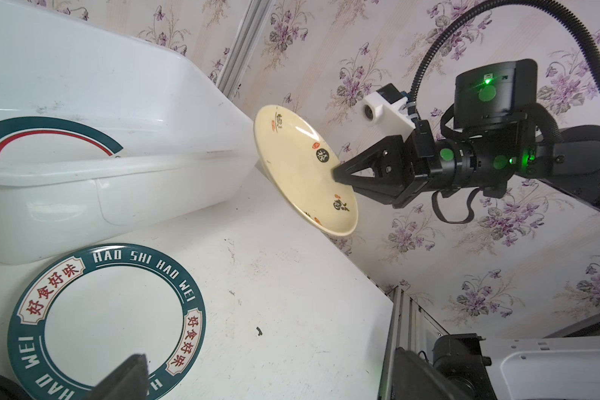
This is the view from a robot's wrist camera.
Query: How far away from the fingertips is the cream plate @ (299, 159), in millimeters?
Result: 234 mm
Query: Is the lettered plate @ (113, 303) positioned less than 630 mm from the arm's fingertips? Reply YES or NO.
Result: YES
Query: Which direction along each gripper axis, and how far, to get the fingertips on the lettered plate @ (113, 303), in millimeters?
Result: left: 179 mm / down: 120 mm / forward: 160 mm
